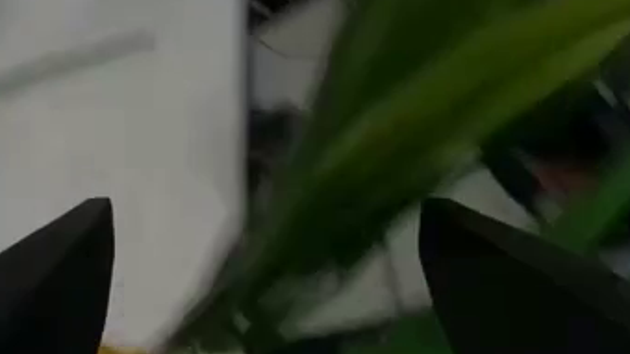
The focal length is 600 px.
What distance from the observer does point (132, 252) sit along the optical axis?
1.163 feet

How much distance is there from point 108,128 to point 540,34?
0.334 metres

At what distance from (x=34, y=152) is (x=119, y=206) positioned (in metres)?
0.063

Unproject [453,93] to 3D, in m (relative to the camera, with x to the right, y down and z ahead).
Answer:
(0.019, -0.012, 0.086)

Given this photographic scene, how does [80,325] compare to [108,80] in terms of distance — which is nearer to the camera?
[80,325]

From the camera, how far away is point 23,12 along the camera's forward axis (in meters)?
0.348

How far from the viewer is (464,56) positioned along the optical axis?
0.085 m

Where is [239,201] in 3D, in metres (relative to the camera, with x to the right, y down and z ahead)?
(-0.059, 0.018, 0.466)

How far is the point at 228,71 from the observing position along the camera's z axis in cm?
52.6

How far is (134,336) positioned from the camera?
0.334 m

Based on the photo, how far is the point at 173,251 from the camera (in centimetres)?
38.4

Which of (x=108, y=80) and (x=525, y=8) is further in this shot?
(x=108, y=80)

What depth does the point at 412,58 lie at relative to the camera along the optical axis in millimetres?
87

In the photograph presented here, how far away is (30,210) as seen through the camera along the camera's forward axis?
30.5 centimetres

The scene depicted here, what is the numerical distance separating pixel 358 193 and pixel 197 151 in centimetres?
36.7

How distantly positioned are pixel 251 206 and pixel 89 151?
0.149m

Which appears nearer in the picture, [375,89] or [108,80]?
[375,89]

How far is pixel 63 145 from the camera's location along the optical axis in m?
0.340

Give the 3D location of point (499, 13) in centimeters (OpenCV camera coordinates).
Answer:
(2.5, -2.2, 8.5)

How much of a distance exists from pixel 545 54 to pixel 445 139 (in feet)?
0.056

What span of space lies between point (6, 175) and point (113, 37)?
15.3cm
